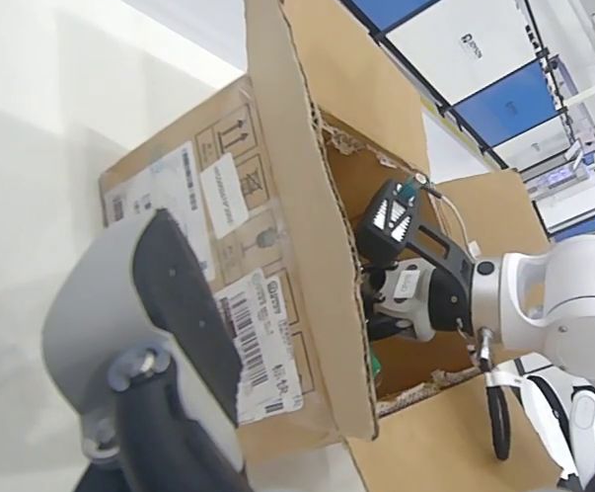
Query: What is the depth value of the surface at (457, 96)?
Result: The depth is 397.8 centimeters.
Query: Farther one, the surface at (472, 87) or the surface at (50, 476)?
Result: the surface at (472, 87)
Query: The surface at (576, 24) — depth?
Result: Around 487.9 centimeters.
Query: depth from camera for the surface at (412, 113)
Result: Estimated at 53.7 centimeters.
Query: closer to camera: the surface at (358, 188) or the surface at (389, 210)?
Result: The surface at (389, 210) is closer to the camera.
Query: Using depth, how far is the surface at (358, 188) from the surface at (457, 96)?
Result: Close to 394.5 centimeters.
